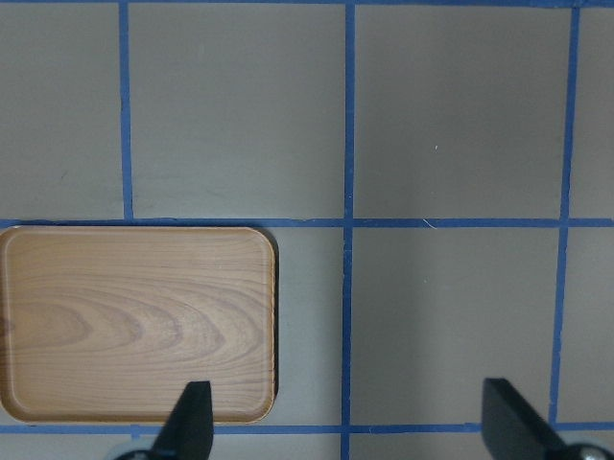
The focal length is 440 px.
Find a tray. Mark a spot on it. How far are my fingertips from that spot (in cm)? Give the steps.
Where the fingertips would meet: at (344, 391), depth ~ 16.0 cm
Tray: at (120, 315), depth ~ 50.0 cm
Forward = object depth - fingertip depth = 50.0 - 16.0 = 34.0 cm
Right of the fingertips ~ -22.5 cm
Down from the fingertips ~ 3.7 cm
Distance = sqrt(forward**2 + right**2 + down**2) = sqrt(34.0**2 + (-22.5)**2 + 3.7**2) = 40.9 cm
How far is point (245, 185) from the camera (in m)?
0.492
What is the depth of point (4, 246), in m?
0.489
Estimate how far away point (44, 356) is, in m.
0.502
